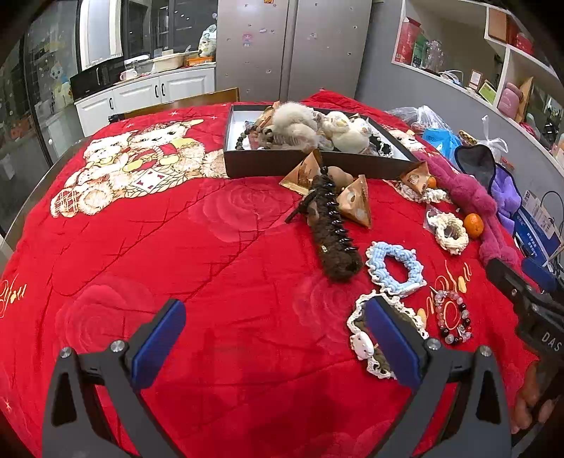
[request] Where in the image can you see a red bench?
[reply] I can't find the red bench in this picture.
[request] How far does the surface at (127, 259) lie from the point of view of this shot in centimetres? Reply in plain English.
[reply] Around 17.5 cm.
[request] Find a cream plush. Give the pixel, then the depth in centimetres.
[reply] (347, 132), 26.8 cm
[request] Calculate the distance from the surface at (347, 83) to the surface at (258, 141). In centimetres, please. Reply in plain English.
[reply] approx 122.5 cm
